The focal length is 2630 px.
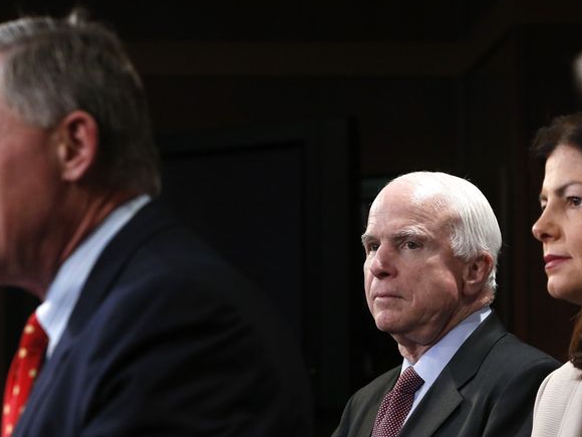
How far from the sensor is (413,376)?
5.89m

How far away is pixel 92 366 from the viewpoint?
3.11 metres

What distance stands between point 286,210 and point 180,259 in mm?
5972

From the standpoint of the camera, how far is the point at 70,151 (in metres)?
3.51

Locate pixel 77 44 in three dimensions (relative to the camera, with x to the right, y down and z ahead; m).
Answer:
(-0.29, -0.24, 3.57)

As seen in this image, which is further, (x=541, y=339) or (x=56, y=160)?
(x=541, y=339)

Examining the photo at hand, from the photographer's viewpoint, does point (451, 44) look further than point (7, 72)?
Yes

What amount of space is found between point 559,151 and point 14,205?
6.84 ft

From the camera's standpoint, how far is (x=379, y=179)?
43.3 feet

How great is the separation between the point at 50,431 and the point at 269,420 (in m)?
0.26

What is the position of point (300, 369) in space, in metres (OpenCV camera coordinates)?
(0.01, 0.19, 3.31)

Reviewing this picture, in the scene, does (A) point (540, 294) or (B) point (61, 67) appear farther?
(A) point (540, 294)

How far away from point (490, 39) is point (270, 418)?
9452 millimetres

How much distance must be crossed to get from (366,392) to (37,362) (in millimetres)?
2767

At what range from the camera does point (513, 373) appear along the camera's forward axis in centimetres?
553

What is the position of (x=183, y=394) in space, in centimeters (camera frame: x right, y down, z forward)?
(-13, 20, 305)

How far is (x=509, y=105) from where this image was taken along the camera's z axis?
1189 centimetres

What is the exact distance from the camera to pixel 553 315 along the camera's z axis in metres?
11.5

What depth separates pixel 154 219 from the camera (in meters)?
3.44

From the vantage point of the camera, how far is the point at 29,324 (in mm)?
3661

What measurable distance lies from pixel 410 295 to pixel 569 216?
0.97m
